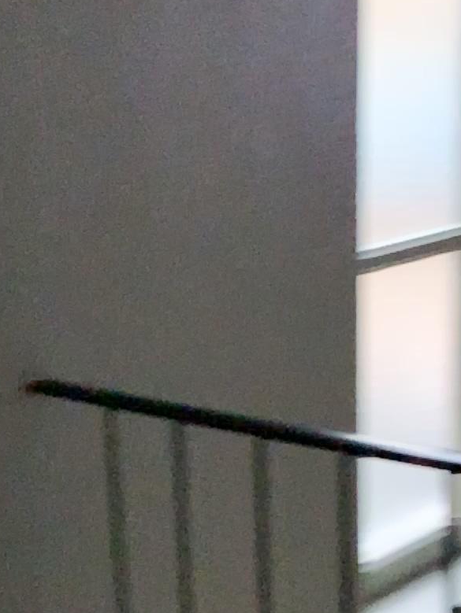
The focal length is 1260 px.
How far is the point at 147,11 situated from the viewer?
2184 mm

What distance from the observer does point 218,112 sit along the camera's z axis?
234 cm

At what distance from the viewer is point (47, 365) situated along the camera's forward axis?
2.10m

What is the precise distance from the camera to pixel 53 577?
216cm

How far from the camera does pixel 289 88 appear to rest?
2493 millimetres

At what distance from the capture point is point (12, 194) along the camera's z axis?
2001 millimetres

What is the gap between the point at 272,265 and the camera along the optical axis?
8.24 ft

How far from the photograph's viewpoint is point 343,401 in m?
2.74

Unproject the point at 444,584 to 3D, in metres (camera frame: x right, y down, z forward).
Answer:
(0.56, 0.73, 3.31)

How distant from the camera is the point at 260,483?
6.62ft
